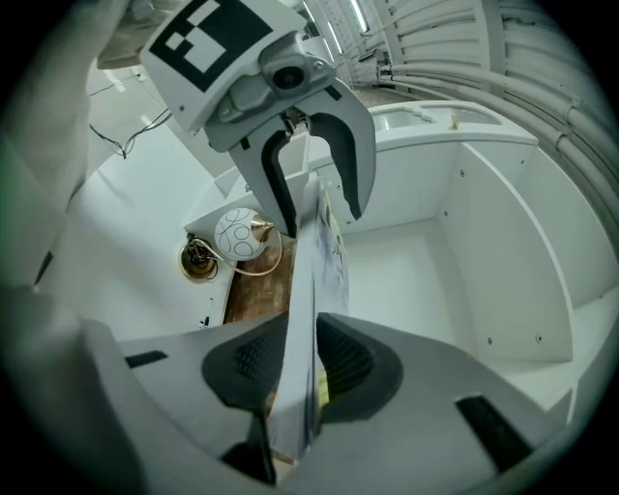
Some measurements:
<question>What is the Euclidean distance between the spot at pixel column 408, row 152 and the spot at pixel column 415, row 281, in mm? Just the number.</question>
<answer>287</answer>
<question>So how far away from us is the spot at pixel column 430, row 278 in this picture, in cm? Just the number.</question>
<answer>29</answer>
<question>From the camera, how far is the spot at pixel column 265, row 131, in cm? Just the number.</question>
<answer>9</answer>
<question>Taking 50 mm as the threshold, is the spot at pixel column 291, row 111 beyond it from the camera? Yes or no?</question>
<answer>yes</answer>
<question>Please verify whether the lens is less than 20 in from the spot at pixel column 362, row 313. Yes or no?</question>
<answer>yes</answer>
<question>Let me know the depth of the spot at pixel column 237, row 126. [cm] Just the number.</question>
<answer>8</answer>
